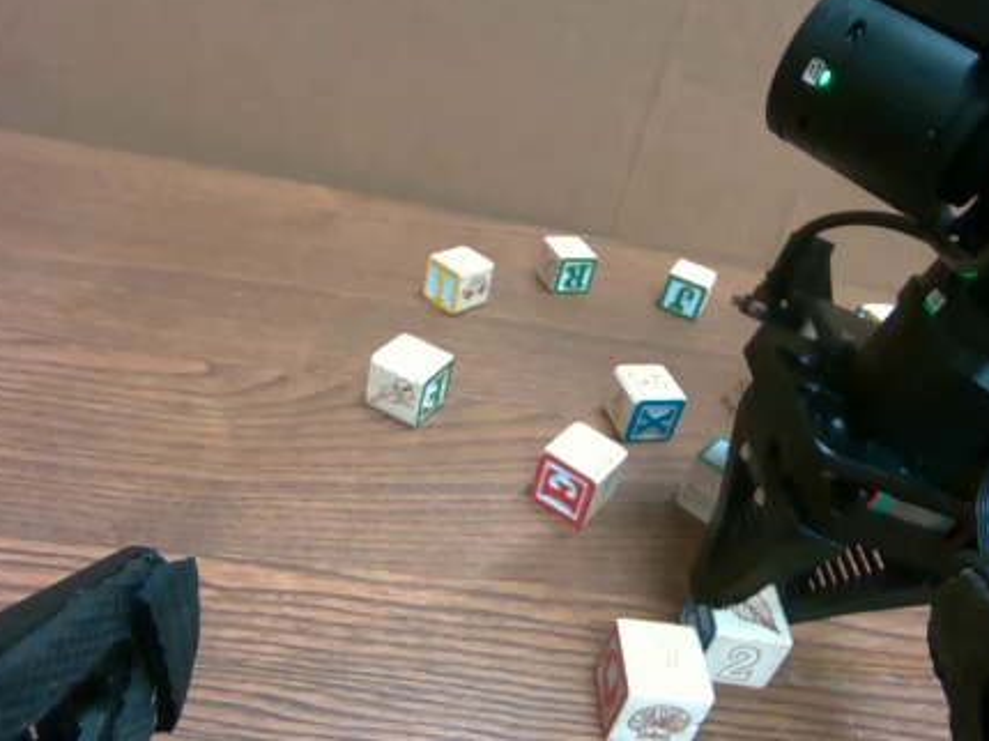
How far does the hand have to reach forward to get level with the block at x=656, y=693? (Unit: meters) 0.094 meters
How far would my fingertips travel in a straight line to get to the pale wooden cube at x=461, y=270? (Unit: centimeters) 37.3 centimeters
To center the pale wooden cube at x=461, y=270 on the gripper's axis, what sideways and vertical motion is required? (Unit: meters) left 0.047 meters, down 0.097 meters
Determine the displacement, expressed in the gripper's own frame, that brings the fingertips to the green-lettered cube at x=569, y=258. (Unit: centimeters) right 2.1 centimeters, down 11.0 centimeters, forward 41.0 centimeters
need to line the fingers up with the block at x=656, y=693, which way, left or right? right
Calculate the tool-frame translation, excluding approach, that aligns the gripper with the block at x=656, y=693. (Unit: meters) right 0.039 meters, down 0.141 meters
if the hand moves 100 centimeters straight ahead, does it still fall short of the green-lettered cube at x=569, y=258 no
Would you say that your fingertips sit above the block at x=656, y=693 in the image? yes
